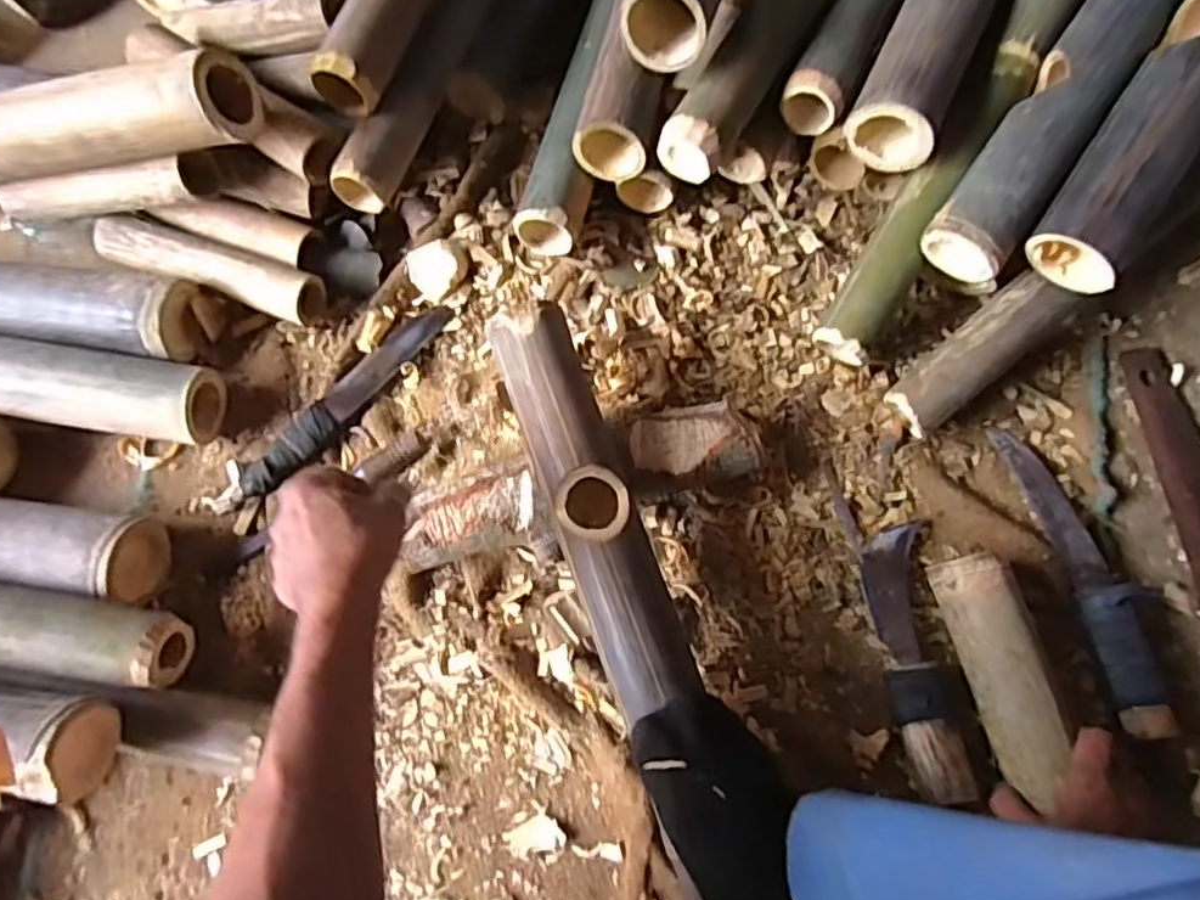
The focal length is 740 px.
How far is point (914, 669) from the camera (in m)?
0.628
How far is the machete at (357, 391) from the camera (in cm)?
72.8
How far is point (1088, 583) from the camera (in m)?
0.653
